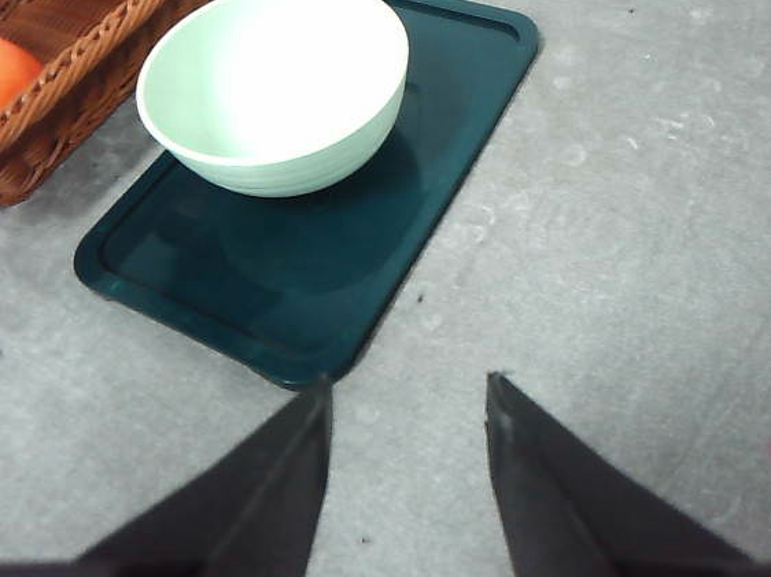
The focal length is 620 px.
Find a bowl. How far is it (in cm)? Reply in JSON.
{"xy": [272, 91], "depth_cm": 35.5}
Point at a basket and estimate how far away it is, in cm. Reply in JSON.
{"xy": [91, 36], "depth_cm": 33.0}
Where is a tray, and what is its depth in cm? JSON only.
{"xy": [283, 283], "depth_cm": 30.3}
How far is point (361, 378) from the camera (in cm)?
27.7
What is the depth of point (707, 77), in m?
0.355
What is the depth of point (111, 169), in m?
0.363
